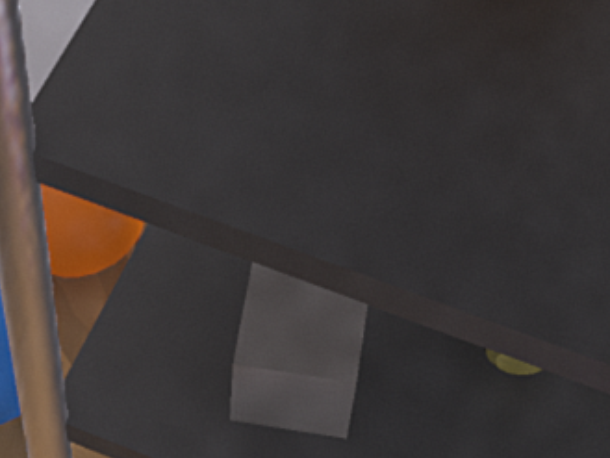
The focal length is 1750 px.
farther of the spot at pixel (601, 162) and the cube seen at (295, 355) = the cube seen at (295, 355)
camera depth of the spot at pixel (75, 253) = 76.8 cm
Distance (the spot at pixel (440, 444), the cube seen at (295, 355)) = 6.5 cm
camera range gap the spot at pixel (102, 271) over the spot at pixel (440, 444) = 22.5 cm
